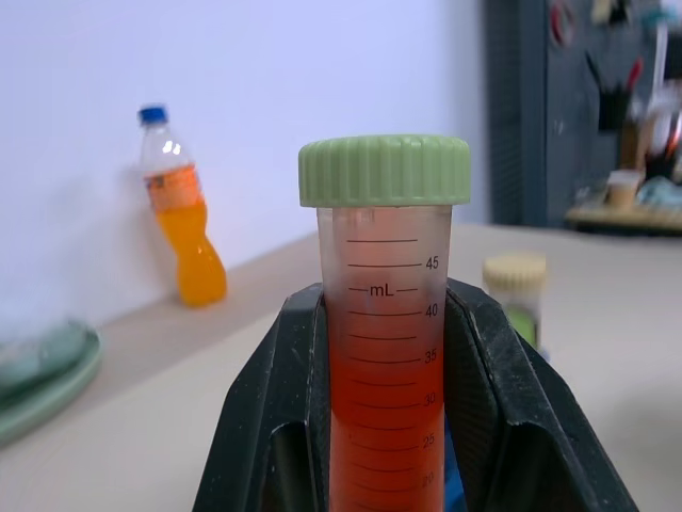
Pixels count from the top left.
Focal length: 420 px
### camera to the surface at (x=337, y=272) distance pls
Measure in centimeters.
~8.0cm

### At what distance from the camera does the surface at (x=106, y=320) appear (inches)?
~20.9in

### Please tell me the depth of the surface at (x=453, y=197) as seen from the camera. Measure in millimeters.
~72mm

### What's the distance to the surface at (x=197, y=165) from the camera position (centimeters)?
~59.0cm

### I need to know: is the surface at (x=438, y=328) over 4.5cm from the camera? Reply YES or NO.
YES

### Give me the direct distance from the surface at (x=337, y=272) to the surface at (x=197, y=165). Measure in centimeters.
~56.2cm

